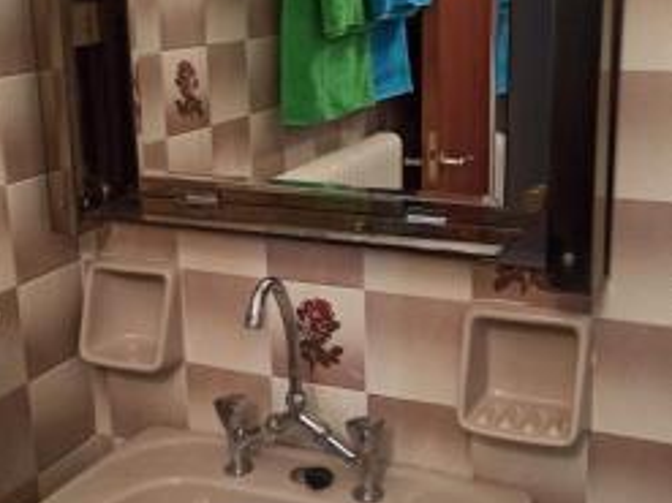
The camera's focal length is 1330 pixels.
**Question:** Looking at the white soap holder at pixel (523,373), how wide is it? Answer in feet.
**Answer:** 0.5ft

